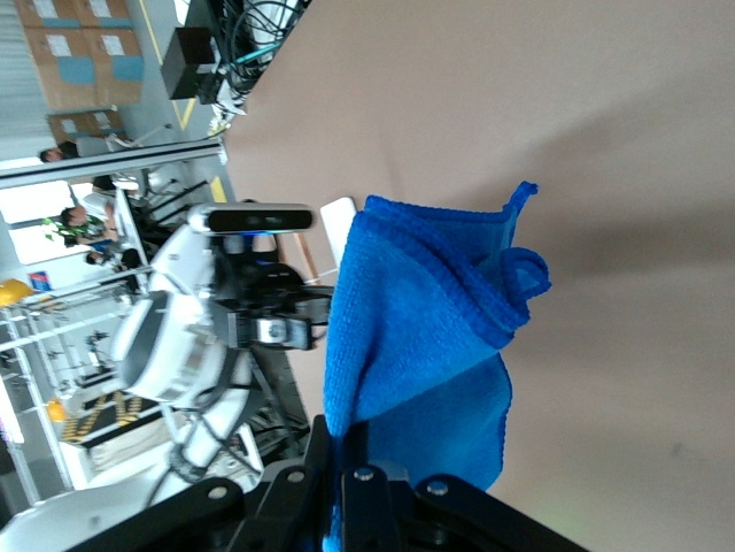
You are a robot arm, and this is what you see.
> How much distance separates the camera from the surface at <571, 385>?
The camera is 20.3 inches from the surface at <571, 385>.
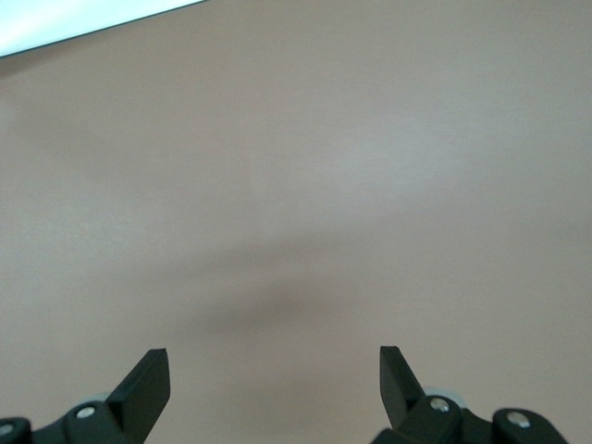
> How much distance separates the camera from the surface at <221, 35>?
The camera is 21.2 inches from the surface at <221, 35>.
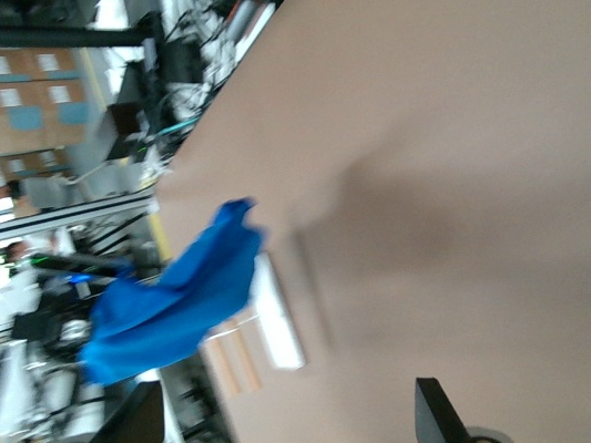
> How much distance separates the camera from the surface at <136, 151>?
The camera is 43.5 inches from the surface at <136, 151>.
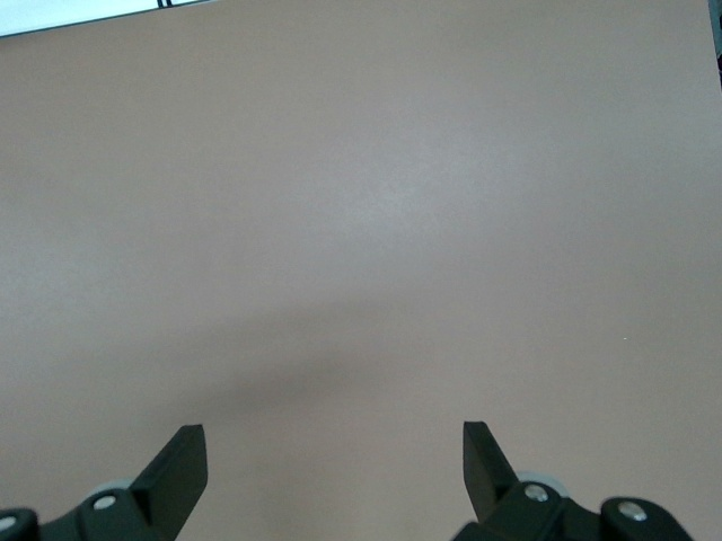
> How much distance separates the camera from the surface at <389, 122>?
The camera is 24.2 inches from the surface at <389, 122>.
